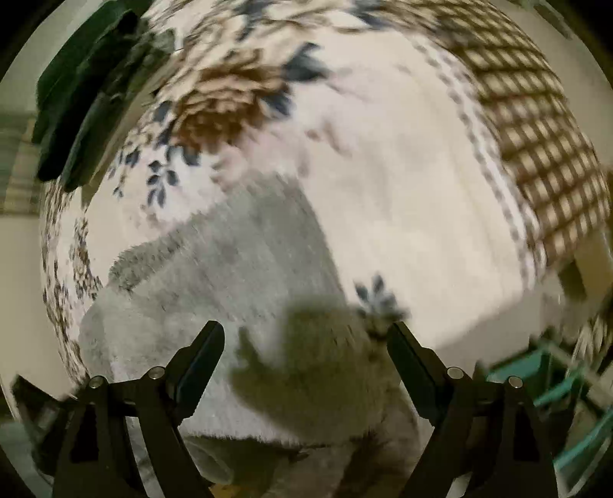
- the spot at pixel [480, 384] camera distance: 5.7 cm
- estimated depth of the spot at pixel [148, 384]: 6.1 cm
- the spot at pixel [174, 372] depth: 7.2 cm
- the spot at pixel [174, 367] distance to camera: 7.5 cm
